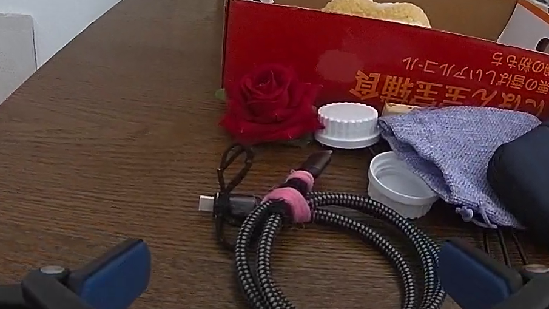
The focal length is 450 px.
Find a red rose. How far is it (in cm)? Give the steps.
Position in the image: (269, 104)
Opposite edges: (226, 101), (317, 108)
Span in the image = sqrt((317 - 226)^2 + (108 - 101)^2) = 91 px
Actual span: about 5.3 cm
Distance = focal length * actual span / span in the image = 450 * 5.3 / 91 = 26.2 cm
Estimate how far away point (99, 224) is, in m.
0.193
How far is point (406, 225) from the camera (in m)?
0.207
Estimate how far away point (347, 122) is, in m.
0.260
